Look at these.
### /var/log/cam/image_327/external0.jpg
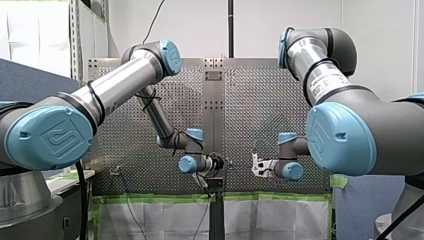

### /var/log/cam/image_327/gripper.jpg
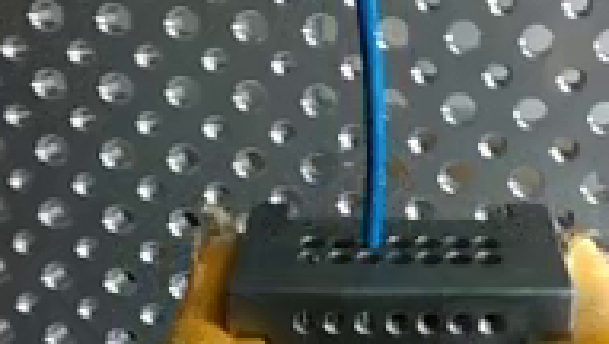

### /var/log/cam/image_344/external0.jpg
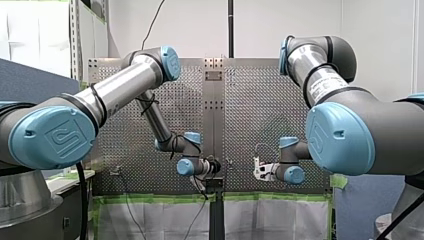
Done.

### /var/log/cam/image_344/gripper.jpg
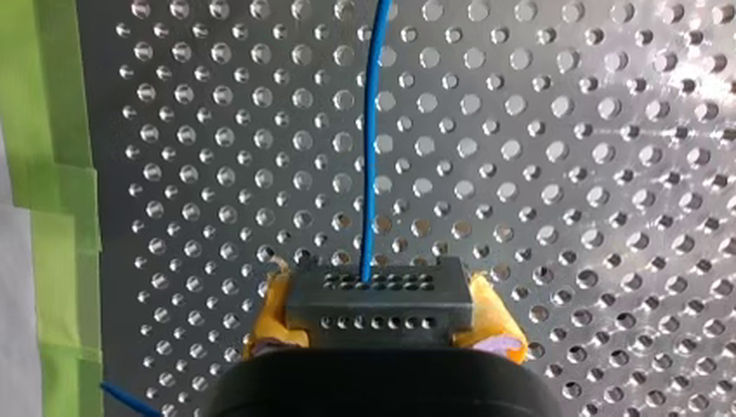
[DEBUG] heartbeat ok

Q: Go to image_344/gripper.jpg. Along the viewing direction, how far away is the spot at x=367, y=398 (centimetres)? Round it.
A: 8
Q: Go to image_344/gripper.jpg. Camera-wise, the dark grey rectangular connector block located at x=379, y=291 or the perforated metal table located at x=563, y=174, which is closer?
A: dark grey rectangular connector block
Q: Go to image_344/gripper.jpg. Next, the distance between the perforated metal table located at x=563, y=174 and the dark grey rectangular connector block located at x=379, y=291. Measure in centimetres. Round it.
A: 16
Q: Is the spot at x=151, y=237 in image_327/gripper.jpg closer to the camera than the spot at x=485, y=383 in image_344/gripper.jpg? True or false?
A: false
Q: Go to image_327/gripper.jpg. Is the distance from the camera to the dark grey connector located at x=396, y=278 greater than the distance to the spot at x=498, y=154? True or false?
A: false
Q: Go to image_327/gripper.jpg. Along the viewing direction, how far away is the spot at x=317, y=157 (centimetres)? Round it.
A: 28
